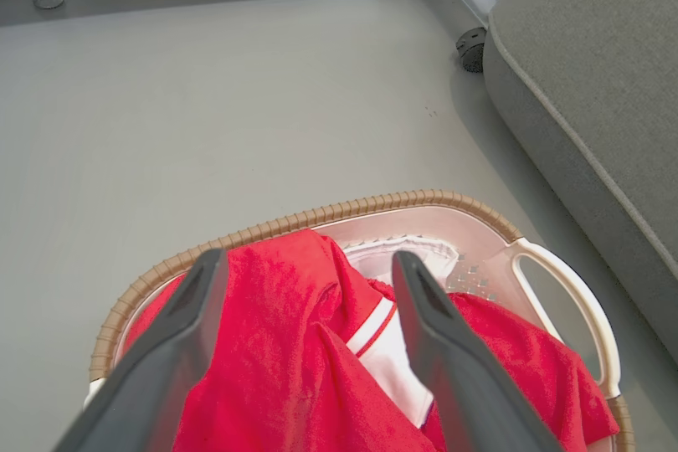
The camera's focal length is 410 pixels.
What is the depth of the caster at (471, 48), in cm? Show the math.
Physical span ≈ 6.0 cm
Endpoints: (471, 30), (471, 72)
Apparent span = 72 - 30 = 42 px
Depth = focal length × physical span / apparent span = 410 × 6.0 / 42 = 58.6 cm
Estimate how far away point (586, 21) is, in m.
0.362
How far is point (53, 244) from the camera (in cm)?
38.3
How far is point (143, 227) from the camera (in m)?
0.406
